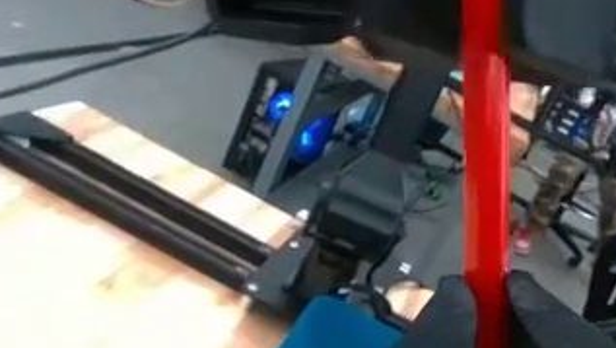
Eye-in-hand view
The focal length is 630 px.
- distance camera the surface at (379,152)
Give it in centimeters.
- Approx. 58.6 cm.
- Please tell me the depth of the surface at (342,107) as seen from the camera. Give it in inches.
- Approx. 102.5 in.
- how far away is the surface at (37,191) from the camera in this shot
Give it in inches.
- Approx. 26.6 in.
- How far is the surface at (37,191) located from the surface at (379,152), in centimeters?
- Approx. 34.3 cm.
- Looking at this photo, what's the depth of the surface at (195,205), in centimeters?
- Approx. 75.5 cm.
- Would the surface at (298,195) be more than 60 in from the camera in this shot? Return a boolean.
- True
